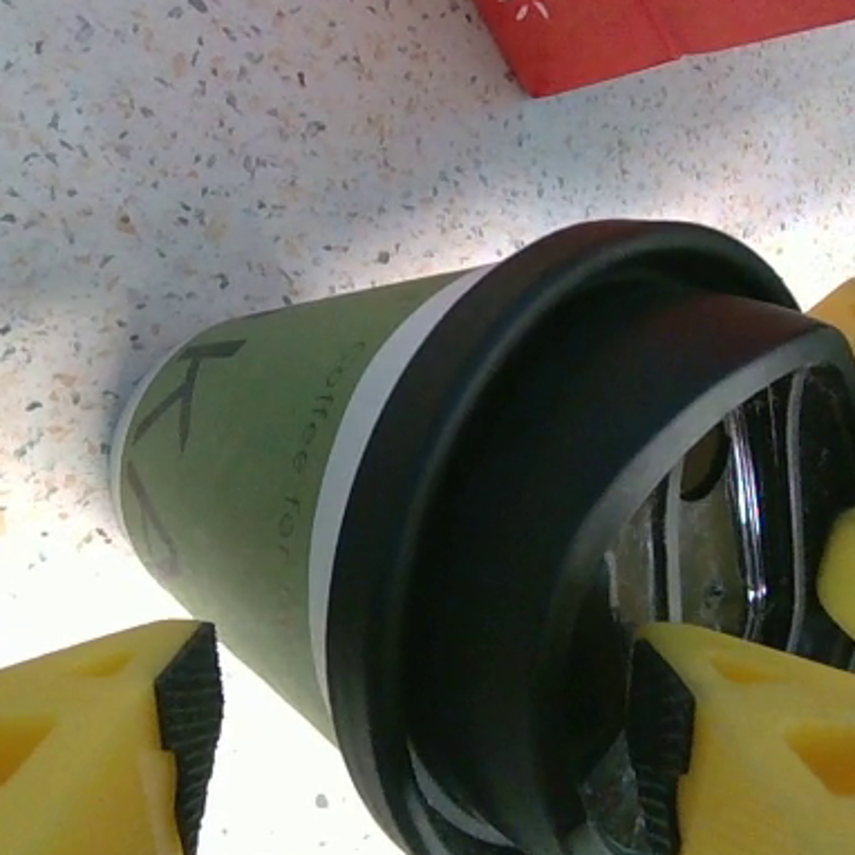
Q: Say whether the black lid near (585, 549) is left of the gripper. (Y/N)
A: N
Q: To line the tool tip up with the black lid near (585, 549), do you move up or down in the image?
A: up
